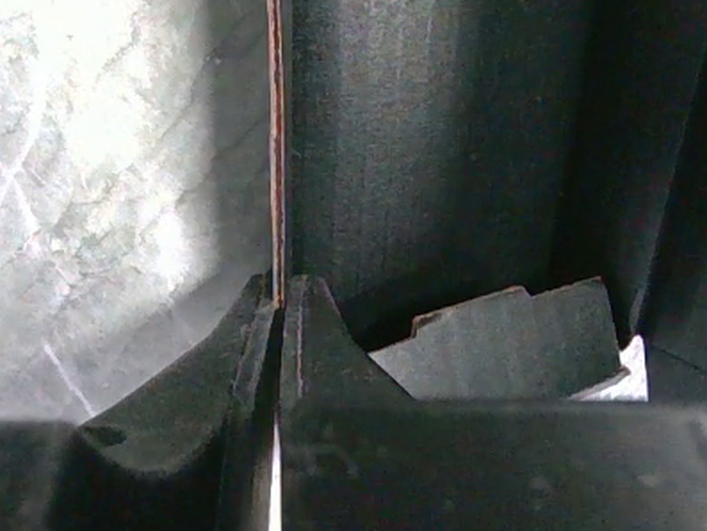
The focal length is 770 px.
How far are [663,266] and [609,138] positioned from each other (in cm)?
3.0

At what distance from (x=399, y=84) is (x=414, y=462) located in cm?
11.5

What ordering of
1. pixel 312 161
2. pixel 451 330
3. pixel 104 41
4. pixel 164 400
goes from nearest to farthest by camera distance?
pixel 164 400, pixel 104 41, pixel 312 161, pixel 451 330

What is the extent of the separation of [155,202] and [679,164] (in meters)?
0.104

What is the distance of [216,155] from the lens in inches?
5.29

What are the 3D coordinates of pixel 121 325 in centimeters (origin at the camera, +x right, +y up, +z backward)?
(-4.3, -1.1, -14.1)

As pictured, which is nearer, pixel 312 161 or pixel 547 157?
pixel 312 161

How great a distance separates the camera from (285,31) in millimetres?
125

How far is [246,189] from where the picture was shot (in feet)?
0.464

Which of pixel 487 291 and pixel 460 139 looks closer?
pixel 460 139

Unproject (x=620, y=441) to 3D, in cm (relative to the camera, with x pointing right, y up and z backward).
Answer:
(1.1, -0.7, -3.5)

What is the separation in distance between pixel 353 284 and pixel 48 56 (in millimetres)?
73

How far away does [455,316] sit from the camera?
15.9 centimetres

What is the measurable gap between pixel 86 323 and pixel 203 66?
50 millimetres

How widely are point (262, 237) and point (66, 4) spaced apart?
2.29 inches

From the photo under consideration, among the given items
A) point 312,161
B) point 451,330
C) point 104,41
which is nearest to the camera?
point 104,41

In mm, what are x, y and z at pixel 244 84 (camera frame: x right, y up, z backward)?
(-19, 31, -131)

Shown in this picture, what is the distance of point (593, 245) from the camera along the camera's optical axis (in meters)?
0.174

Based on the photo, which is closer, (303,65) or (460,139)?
(303,65)

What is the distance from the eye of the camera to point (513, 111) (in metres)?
0.157

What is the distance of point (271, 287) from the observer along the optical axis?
0.461ft

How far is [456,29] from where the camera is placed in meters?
0.141

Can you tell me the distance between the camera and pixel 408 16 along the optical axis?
0.443 feet
